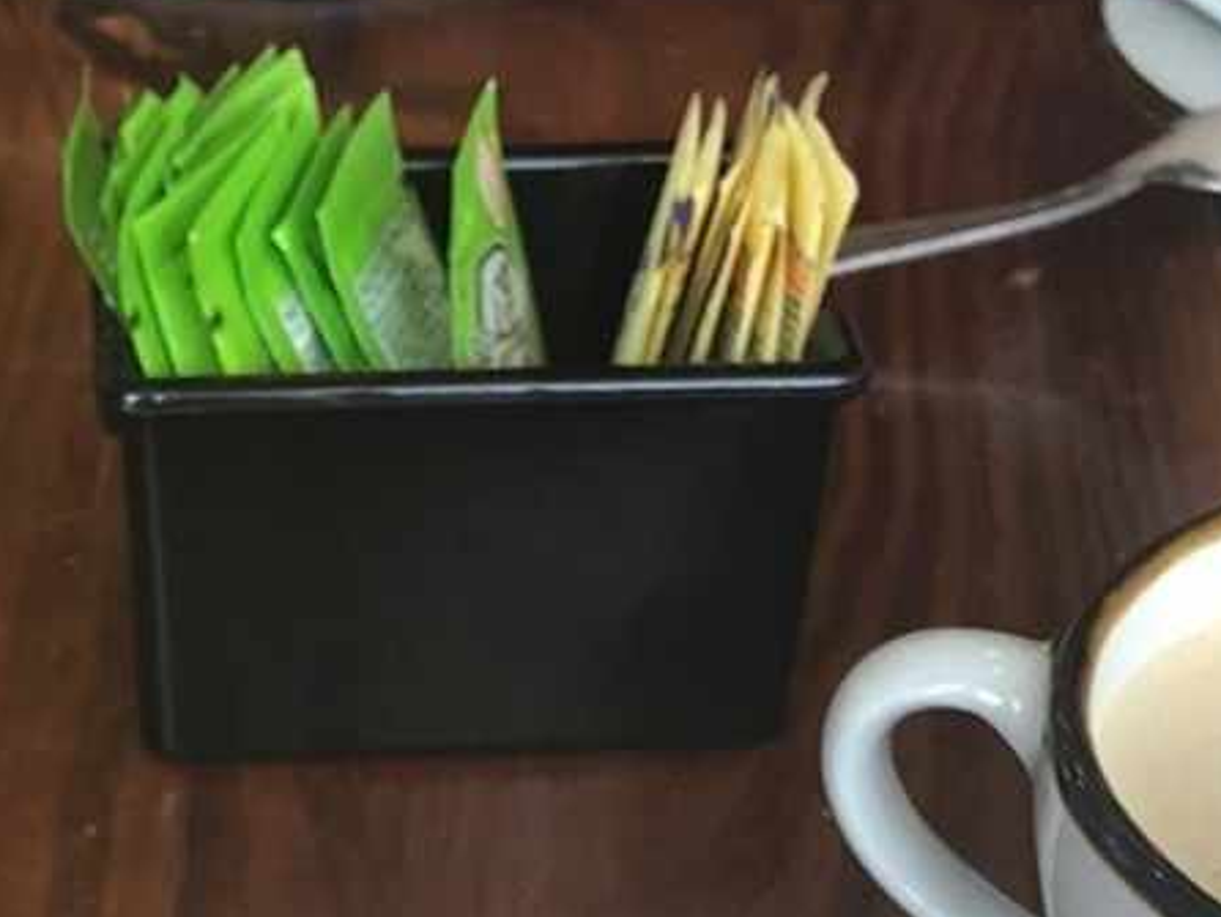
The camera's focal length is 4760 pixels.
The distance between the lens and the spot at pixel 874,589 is 23.7 in.
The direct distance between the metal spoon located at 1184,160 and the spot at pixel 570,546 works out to 6.2 in.
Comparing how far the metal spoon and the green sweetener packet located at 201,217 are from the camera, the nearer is the green sweetener packet.
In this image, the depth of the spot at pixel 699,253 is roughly 22.2 in.
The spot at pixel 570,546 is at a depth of 21.8 in.
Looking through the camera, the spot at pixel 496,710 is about 22.5 in away.
